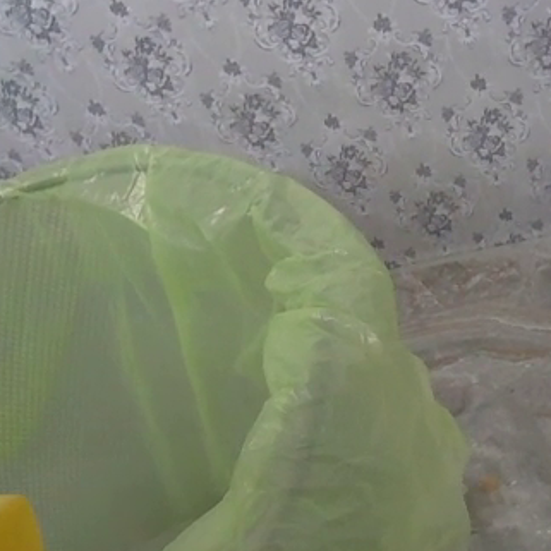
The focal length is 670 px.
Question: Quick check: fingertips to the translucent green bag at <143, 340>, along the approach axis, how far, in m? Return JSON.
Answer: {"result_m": 0.205}

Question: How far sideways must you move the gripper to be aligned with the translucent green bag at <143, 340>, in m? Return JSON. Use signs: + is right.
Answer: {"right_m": -0.102}

